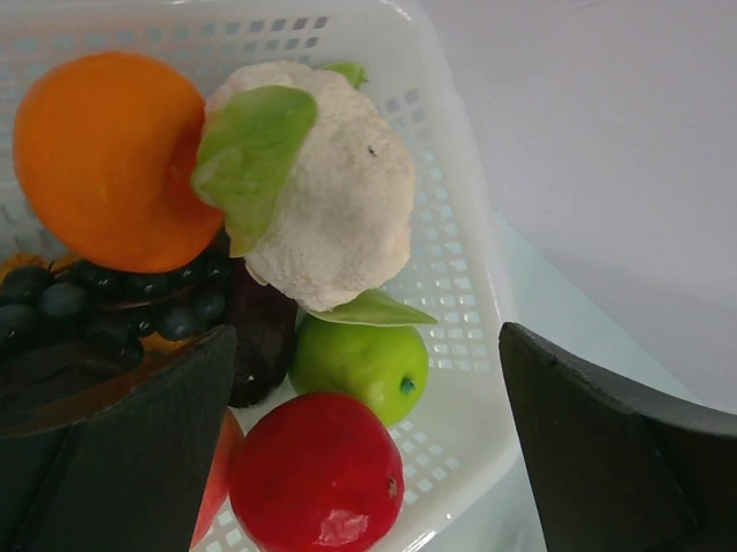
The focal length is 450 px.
Find the depth of the green apple @ (x=363, y=363). Give it in centimetres. (Use "NOT_FOUND" if it's out of view.) Answer: approximately 23.6 cm
Tell me the distance between the camera and the surface at (x=438, y=321). Give it in centimetres. Answer: approximately 27.0 cm
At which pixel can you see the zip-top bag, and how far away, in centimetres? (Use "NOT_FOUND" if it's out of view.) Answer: NOT_FOUND
Give a pixel on a red tomato, and its distance along the optical axis in centimetres. (Use "NOT_FOUND" if it's out of view.) Answer: (x=317, y=474), 17.5 cm
I'm trying to figure out if the surface at (x=280, y=33) or the surface at (x=83, y=351) is closer to the camera. Which? Answer: the surface at (x=83, y=351)
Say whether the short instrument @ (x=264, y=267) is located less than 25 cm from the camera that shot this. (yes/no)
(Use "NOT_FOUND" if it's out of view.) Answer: NOT_FOUND
Point to a cauliflower, then give the depth in centimetres. (Use "NOT_FOUND" if it's out of view.) Answer: (x=347, y=207), 17.5 cm
